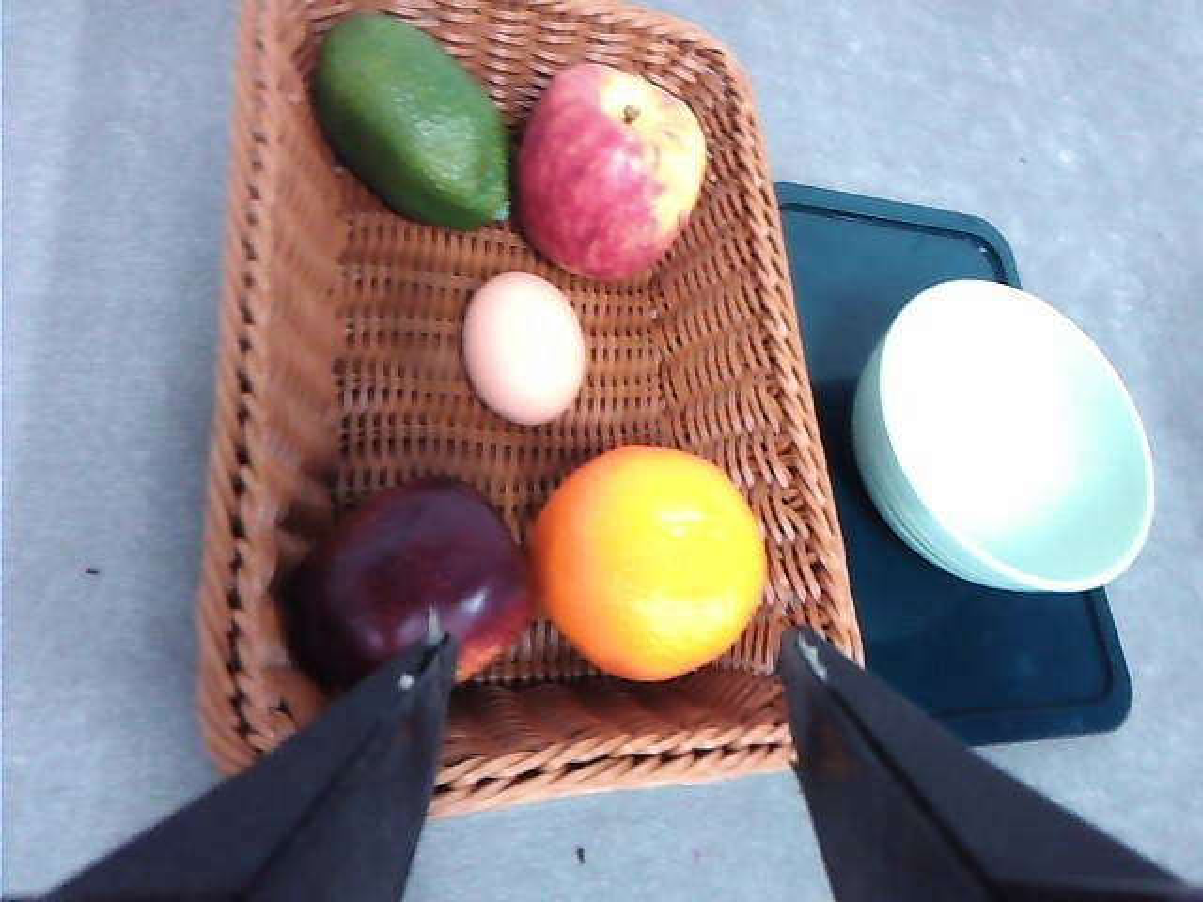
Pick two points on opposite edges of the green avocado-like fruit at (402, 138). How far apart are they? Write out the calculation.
True size ≈ 5.5 cm
Endpoints: (362, 179), (468, 73)
Size in pixels = √((468 - 362)² + (179 - 73)²) = 150 px
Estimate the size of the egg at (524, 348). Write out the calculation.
True size ≈ 5.5 cm
Endpoints: (524, 273), (524, 423)
Size in pixels = 423 - 273 = 150 px
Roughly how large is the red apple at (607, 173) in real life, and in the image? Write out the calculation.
True size ≈ 7.6 cm
Endpoints: (573, 271), (641, 78)
Size in pixels = √((641 - 573)² + (271 - 78)²) = 205 px
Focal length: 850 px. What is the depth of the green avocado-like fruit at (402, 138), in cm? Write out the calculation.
Depth = focal length × true size / size in pixels = 850 × 5.5 / 150 = 31.2 cm
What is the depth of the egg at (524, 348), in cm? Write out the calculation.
Depth = focal length × true size / size in pixels = 850 × 5.5 / 150 = 31.2 cm
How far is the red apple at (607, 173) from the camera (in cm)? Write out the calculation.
Depth = focal length × true size / size in pixels = 850 × 7.6 / 205 = 31.5 cm
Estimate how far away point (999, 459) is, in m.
0.409
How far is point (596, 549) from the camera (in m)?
0.258
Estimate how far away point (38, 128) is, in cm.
31.0
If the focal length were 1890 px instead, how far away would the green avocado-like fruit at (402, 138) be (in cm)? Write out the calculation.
Depth = focal length × true size / size in pixels = 1890 × 5.5 / 150 = 69.3 cm
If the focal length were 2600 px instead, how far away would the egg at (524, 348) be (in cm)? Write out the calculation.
Depth = focal length × true size / size in pixels = 2600 × 5.5 / 150 = 95.3 cm
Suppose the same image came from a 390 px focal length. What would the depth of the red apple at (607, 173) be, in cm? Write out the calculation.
Depth = focal length × true size / size in pixels = 390 × 7.6 / 205 = 14.5 cm
